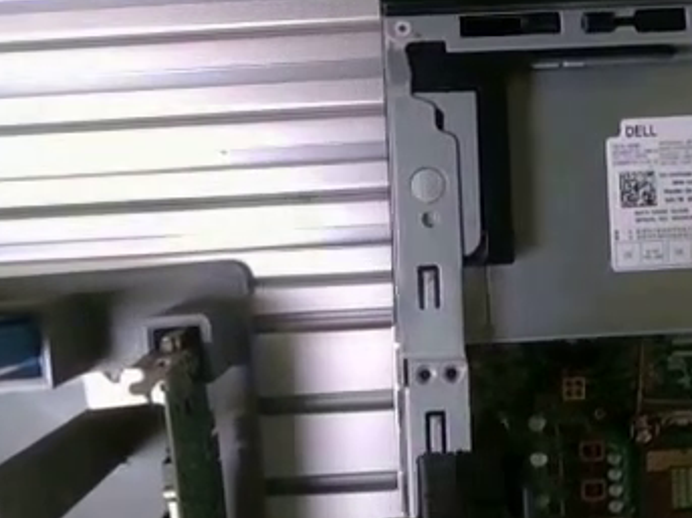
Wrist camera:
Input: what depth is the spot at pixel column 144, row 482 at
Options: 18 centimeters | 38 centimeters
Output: 38 centimeters
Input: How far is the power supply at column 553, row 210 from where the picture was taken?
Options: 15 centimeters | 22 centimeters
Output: 22 centimeters
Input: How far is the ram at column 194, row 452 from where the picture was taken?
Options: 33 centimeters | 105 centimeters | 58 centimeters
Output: 33 centimeters
